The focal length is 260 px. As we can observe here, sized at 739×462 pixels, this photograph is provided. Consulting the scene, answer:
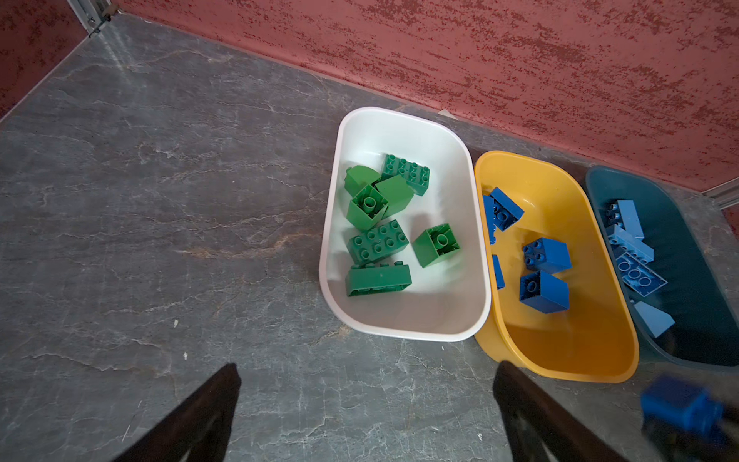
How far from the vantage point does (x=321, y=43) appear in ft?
1.338

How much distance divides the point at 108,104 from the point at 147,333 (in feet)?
0.878

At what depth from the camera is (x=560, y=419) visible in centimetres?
6.6

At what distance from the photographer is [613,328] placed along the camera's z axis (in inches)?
11.14

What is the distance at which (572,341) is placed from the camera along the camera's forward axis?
31.4 cm

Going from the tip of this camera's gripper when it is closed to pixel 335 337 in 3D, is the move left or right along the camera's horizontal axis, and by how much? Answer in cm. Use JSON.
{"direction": "left", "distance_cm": 3.1}

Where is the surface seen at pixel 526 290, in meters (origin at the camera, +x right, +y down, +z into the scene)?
(0.202, 0.072, 0.329)

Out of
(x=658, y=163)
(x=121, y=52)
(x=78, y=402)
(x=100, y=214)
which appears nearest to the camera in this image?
(x=78, y=402)

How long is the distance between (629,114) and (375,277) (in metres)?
0.520

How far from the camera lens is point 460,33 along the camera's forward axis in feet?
1.212

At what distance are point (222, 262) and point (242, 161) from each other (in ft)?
0.401

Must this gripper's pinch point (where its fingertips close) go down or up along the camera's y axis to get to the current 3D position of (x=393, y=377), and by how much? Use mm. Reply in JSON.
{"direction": "down", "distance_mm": 87}

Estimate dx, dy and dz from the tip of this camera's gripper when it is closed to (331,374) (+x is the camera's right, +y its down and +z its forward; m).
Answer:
(-0.033, 0.079, 0.155)

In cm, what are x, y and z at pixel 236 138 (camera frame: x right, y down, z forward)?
(-16.6, -10.9, 33.3)

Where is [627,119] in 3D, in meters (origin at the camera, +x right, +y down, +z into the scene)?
(0.450, -0.176, 0.447)

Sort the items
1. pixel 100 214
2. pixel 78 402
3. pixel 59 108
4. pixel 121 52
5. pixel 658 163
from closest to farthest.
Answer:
pixel 78 402, pixel 100 214, pixel 59 108, pixel 121 52, pixel 658 163

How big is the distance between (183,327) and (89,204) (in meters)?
0.157

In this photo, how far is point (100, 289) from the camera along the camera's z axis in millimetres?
235

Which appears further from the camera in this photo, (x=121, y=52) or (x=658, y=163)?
(x=658, y=163)

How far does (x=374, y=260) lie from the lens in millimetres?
285

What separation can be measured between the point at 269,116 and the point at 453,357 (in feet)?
1.203

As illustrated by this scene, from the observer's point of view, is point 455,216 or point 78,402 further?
point 455,216

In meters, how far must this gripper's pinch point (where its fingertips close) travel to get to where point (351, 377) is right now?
0.179

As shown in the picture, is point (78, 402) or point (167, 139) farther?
point (167, 139)

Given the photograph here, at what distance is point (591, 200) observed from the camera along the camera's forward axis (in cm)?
33.9

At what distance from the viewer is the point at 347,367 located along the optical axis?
0.835 feet

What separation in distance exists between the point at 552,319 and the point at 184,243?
43.4cm
